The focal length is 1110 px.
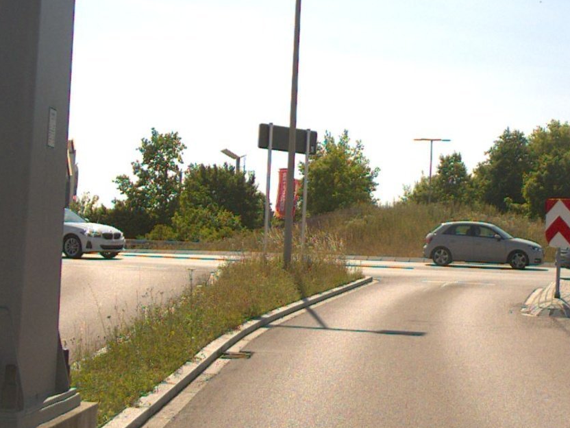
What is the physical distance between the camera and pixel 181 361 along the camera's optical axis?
977 cm

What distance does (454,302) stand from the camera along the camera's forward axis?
18730 millimetres

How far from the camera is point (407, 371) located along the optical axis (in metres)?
10.3

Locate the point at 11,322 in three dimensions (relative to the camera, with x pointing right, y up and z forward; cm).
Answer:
(-143, -54, 588)

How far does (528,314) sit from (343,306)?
2.96 meters

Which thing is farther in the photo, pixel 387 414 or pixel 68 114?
pixel 387 414

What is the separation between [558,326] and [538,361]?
3916 millimetres

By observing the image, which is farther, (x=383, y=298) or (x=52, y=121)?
(x=383, y=298)

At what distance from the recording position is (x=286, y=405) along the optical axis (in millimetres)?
8593

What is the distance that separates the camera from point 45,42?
615cm

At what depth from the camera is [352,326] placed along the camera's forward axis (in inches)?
560

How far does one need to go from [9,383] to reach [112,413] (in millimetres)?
1770

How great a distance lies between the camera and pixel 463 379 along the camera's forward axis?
9917 mm

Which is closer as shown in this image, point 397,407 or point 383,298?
point 397,407

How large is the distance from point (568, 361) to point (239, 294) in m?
5.89

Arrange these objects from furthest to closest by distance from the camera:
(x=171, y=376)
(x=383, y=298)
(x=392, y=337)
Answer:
(x=383, y=298)
(x=392, y=337)
(x=171, y=376)

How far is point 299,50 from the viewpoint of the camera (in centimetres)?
2249

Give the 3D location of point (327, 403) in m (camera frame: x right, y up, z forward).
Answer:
(0.33, -1.40, 8.57)

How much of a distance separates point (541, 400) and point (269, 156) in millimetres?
14685

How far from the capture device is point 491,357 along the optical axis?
455 inches

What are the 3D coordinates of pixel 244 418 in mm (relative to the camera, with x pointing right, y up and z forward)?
(-289, -1399, 7996)

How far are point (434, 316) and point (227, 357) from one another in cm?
553

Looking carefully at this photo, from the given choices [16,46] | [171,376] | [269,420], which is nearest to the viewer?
[16,46]
